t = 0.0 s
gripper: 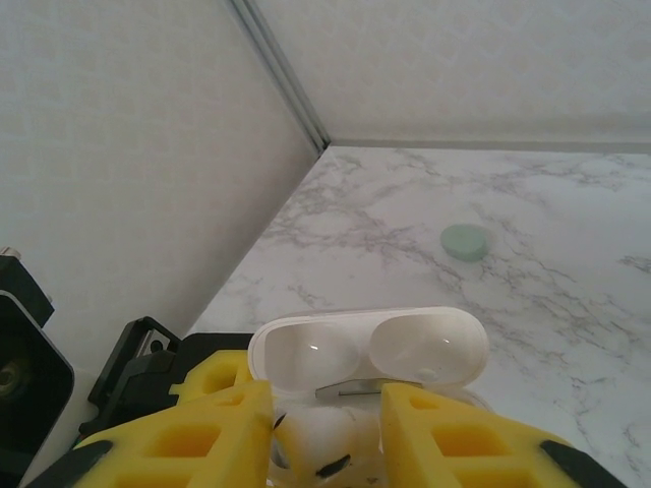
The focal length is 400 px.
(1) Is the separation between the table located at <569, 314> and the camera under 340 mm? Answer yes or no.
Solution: no
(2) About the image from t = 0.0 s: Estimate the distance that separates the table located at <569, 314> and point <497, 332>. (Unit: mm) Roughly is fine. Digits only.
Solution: 74
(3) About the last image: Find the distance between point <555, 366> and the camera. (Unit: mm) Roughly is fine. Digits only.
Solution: 397
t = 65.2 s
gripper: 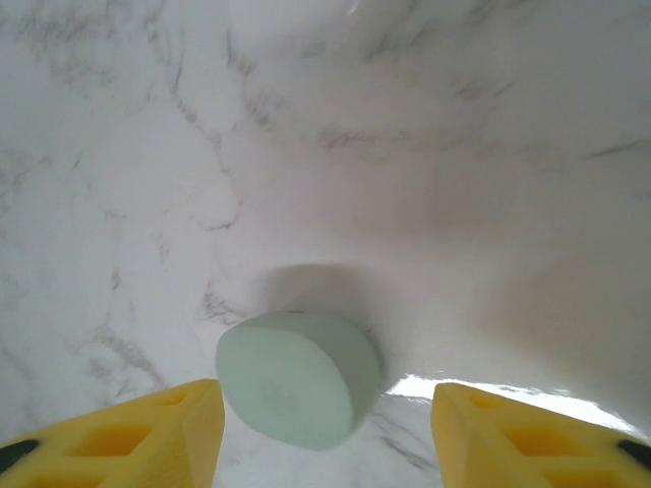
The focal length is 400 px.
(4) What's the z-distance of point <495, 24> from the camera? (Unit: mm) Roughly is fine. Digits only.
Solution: 94
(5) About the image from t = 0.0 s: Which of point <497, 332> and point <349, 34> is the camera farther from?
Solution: point <349, 34>
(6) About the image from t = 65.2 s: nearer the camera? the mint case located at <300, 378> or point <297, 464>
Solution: mint case located at <300, 378>
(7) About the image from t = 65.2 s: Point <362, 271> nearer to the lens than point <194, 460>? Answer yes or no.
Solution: no
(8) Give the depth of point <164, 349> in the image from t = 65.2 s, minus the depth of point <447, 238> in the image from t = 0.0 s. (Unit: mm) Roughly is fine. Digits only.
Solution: -321
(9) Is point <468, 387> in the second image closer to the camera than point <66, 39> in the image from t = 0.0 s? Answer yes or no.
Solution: yes
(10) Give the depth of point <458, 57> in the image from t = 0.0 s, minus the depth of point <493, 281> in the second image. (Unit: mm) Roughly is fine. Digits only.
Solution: 466
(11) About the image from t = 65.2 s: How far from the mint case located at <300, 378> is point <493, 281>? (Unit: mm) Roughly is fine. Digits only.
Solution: 62
